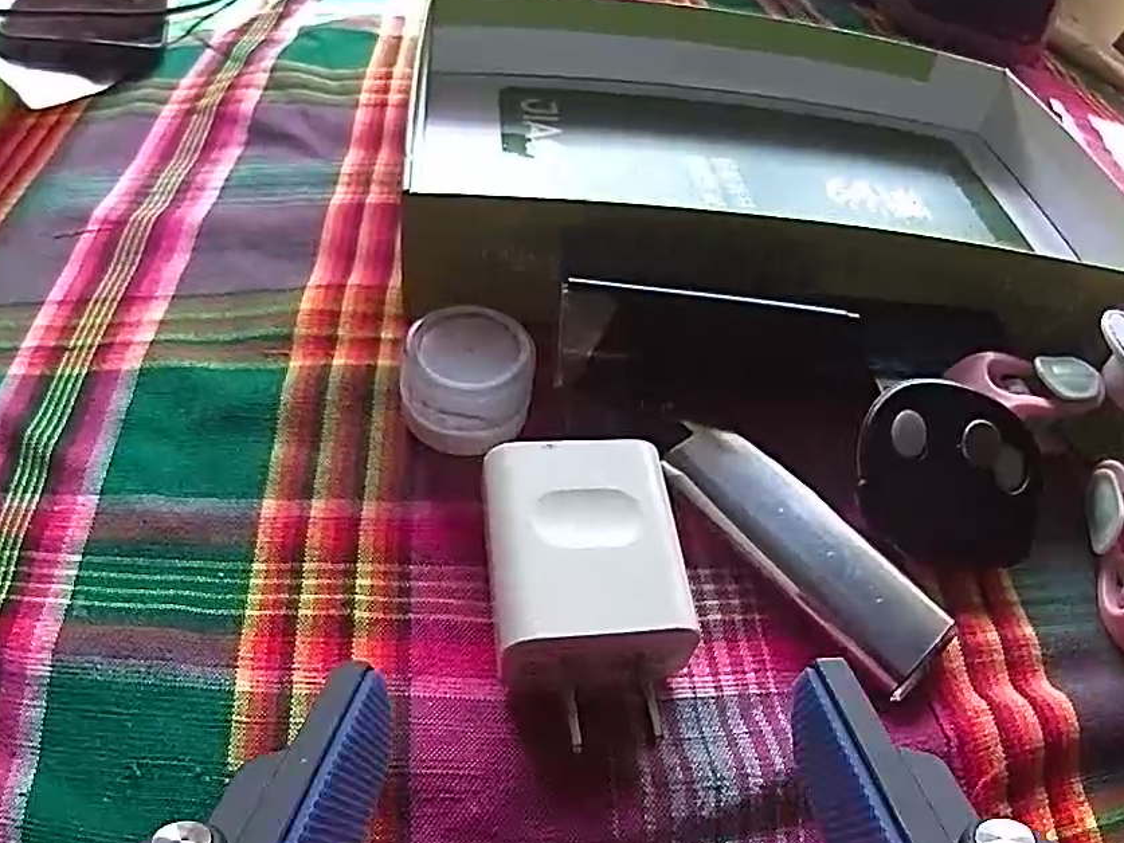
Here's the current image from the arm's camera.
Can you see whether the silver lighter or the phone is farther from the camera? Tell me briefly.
The farther one is the phone.
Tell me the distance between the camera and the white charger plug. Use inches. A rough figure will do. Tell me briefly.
It's roughly 5 in from the lens.
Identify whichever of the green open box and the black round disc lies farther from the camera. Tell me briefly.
The more distant is the green open box.
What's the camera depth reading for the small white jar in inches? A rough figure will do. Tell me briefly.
The camera is 6 in from the small white jar.
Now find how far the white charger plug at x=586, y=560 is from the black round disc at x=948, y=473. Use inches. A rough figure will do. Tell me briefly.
Straight line: 3 in.
